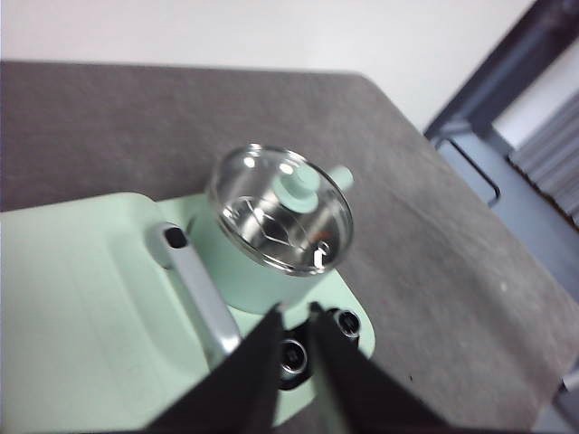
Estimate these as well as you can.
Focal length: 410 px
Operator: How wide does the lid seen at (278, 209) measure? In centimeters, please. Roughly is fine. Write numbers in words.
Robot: Fifteen centimetres.
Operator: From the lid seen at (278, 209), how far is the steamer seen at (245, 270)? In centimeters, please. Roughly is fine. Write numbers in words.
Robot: Seven centimetres.
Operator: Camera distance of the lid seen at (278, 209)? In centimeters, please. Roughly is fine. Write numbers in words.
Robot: Forty centimetres.
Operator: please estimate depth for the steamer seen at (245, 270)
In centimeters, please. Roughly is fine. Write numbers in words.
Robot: Thirty-seven centimetres.
